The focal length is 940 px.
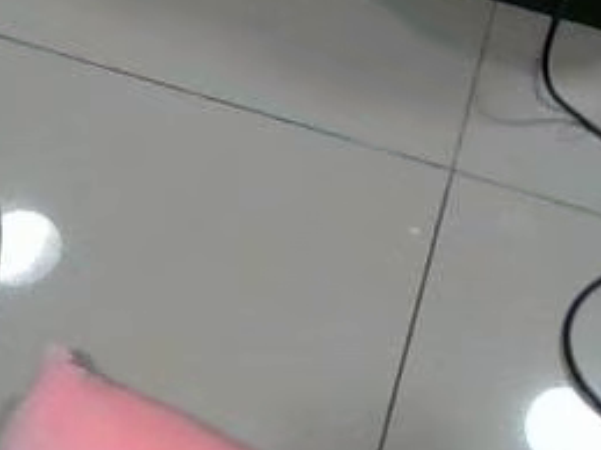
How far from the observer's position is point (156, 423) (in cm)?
64.3

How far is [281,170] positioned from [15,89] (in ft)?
0.877

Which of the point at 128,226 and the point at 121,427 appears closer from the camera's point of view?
the point at 121,427

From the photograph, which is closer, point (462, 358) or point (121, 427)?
point (121, 427)

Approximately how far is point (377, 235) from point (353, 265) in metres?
0.036

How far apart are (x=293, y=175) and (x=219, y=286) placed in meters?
0.127

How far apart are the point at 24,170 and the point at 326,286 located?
289mm

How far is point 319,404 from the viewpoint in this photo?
760 millimetres

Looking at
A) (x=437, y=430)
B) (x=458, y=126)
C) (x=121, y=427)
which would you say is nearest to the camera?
(x=121, y=427)

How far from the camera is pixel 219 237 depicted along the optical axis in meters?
0.819

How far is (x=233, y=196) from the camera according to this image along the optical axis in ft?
2.751

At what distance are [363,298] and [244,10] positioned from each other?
0.324m

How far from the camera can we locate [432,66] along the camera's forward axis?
0.917 meters

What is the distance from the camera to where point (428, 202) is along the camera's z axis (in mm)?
849

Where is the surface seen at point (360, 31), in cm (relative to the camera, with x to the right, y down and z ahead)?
(5.7, -19.3, 93.1)

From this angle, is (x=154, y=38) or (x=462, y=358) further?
(x=154, y=38)

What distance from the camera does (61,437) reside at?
62.8 centimetres

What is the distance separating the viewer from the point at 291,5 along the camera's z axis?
0.940 meters

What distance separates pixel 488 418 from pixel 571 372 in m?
0.082

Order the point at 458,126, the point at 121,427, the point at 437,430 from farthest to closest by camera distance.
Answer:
the point at 458,126 > the point at 437,430 > the point at 121,427

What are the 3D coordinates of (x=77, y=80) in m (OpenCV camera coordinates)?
(-0.217, -0.139, 0.885)

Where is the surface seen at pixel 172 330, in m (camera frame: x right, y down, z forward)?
(-0.108, 0.086, 0.779)

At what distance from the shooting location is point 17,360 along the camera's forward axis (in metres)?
0.755
